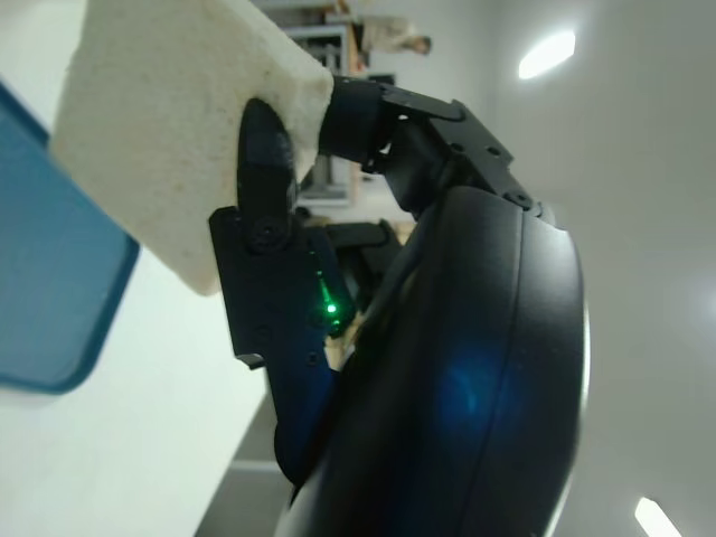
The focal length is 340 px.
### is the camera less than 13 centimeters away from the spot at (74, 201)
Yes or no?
No.

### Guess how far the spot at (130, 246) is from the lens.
0.347 meters.

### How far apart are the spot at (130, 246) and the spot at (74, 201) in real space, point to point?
0.074 meters.

